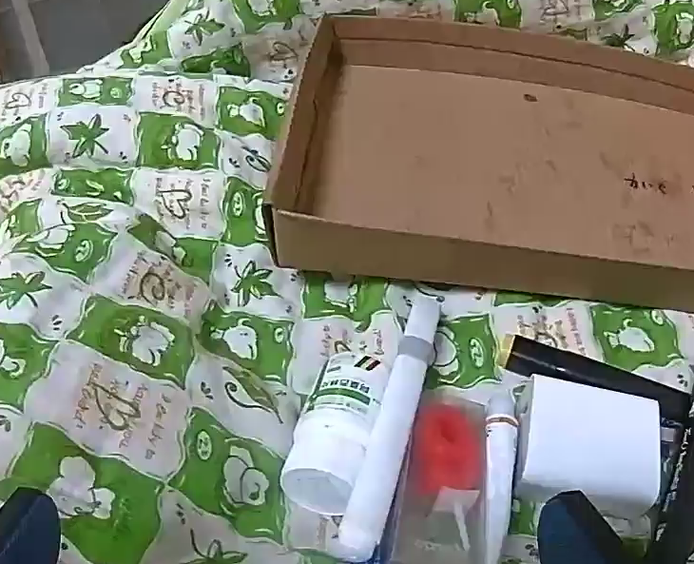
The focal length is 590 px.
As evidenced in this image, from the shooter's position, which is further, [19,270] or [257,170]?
[257,170]

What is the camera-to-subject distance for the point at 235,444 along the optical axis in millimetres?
201

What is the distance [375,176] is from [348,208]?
1.18 inches

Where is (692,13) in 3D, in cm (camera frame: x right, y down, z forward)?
(25.5, -19.8, 34.0)

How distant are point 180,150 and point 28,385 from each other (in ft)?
0.559

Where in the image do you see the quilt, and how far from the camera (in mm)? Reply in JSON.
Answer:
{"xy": [138, 354], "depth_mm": 200}

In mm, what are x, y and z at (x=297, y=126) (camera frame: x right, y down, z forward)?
(-24, -79, 288)

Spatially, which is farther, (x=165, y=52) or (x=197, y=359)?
(x=165, y=52)

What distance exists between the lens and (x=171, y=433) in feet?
0.598

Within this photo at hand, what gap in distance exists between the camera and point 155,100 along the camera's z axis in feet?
1.038

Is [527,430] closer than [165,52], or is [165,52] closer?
[527,430]

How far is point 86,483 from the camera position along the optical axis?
0.148 metres

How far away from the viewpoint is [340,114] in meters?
0.353

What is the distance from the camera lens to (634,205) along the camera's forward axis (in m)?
0.303

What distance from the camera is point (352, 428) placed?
20.0cm

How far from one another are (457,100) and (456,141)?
47 mm

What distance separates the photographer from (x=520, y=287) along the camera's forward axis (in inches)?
10.11

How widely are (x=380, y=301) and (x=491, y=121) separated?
0.156m
